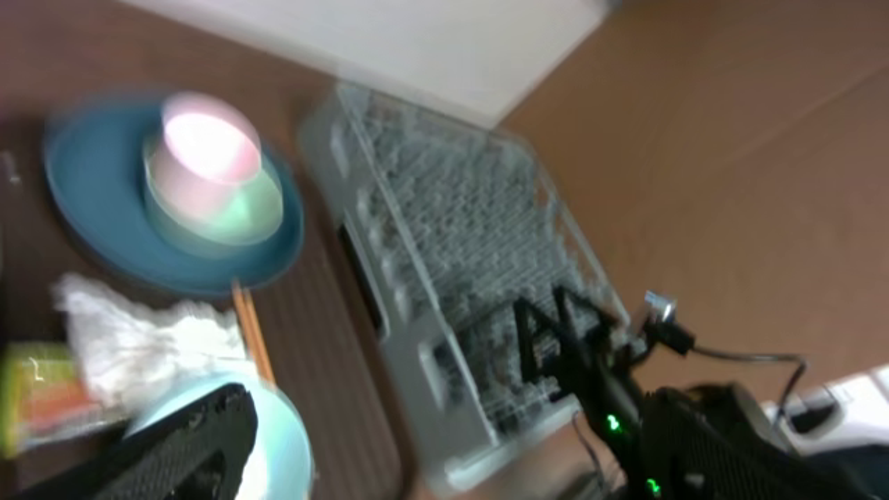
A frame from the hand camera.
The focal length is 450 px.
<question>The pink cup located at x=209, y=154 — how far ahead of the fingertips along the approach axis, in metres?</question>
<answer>0.313</answer>
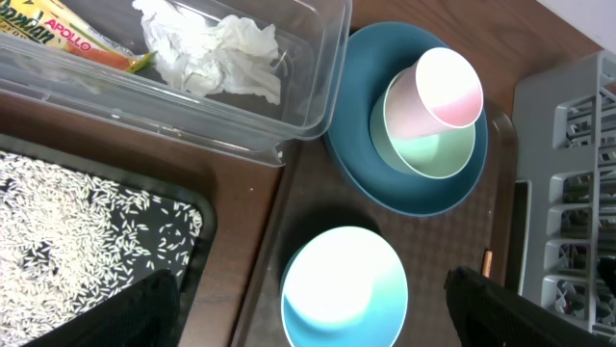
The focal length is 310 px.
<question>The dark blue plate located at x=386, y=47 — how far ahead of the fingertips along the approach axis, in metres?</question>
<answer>0.297</answer>
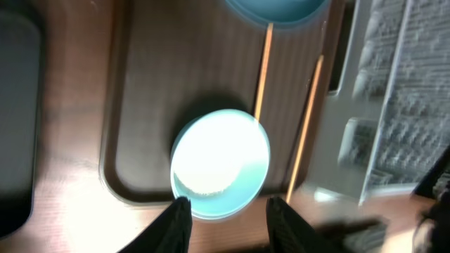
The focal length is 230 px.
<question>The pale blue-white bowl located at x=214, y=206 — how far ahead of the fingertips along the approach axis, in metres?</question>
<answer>0.149</answer>
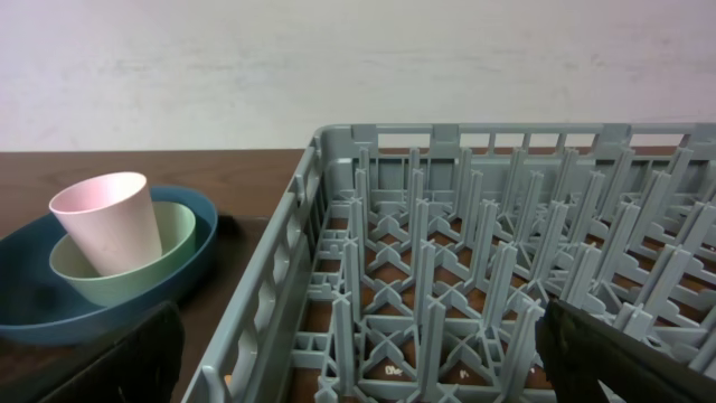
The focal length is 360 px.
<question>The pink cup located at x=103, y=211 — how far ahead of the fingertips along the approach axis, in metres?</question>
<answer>0.188</answer>
